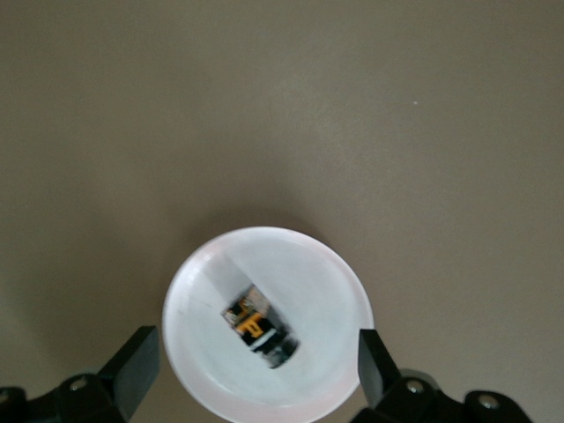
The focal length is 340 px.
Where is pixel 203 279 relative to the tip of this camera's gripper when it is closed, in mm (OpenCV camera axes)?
(-63, 1, 145)

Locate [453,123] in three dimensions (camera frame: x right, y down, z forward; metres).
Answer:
(0.145, -0.076, 0.290)

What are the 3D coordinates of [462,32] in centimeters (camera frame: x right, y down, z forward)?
(15.0, -15.2, 28.4)

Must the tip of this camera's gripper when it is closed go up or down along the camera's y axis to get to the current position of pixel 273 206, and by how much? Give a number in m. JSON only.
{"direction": "up", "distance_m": 0.065}

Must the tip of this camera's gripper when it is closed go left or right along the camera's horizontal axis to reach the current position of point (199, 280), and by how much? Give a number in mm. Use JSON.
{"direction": "left", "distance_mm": 66}

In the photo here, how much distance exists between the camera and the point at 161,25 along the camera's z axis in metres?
0.299

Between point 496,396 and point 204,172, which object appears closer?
point 496,396

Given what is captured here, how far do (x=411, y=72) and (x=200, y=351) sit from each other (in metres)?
0.311

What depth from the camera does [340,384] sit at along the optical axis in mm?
303

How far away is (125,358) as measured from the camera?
0.122 meters

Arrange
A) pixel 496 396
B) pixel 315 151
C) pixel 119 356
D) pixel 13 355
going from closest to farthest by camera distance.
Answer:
pixel 496 396
pixel 119 356
pixel 315 151
pixel 13 355

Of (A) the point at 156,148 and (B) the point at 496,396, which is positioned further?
(A) the point at 156,148

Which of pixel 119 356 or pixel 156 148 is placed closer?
pixel 119 356

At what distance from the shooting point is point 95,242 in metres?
0.320

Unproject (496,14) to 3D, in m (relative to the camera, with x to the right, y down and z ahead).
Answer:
(0.177, -0.165, 0.281)

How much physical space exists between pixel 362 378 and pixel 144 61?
12.03 inches

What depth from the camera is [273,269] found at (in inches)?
12.00

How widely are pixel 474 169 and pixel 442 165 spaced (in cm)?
2.7

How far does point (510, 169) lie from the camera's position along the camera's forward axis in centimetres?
29.0

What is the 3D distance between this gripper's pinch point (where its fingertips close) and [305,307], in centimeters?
14.8

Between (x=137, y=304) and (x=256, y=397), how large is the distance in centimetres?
14.1

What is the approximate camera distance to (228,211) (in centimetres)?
31.0

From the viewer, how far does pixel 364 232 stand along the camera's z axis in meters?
0.303

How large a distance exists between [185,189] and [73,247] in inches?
4.88

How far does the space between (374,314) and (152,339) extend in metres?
0.218

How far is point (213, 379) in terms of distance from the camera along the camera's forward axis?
31.7 cm

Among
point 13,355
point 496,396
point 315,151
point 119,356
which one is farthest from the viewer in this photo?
point 13,355
